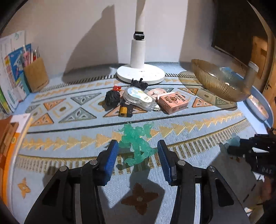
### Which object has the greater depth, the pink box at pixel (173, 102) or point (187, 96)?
Point (187, 96) sits farther back.

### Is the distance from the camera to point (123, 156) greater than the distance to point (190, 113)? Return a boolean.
False

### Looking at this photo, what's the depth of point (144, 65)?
Point (144, 65) sits about 363 mm away.

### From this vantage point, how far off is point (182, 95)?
It's roughly 263 mm from the lens.

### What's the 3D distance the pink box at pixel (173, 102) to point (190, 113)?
50 mm or so.

